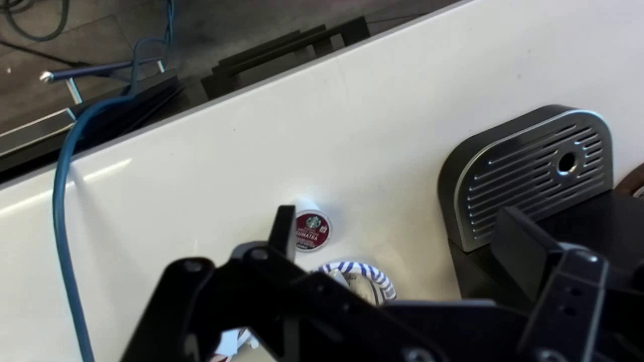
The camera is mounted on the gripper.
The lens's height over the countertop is 36.8 centimeters.
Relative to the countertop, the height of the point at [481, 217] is 4.0 centimeters.
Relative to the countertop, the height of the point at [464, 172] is 3.8 centimeters.
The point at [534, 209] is 4.1 centimeters above the countertop.
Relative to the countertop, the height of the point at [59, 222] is 2.3 centimeters.
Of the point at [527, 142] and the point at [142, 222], the point at [142, 222] is lower.
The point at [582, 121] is 4.0 centimeters above the countertop.
